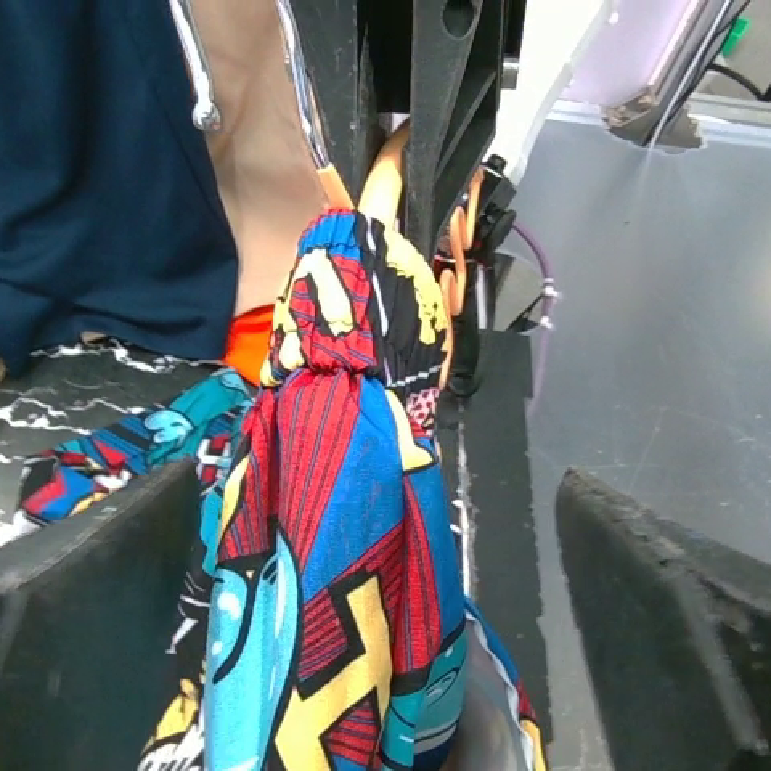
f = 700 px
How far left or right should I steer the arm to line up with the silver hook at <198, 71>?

109 millimetres left.

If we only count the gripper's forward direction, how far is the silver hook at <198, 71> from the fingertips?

Approximately 334 millimetres.

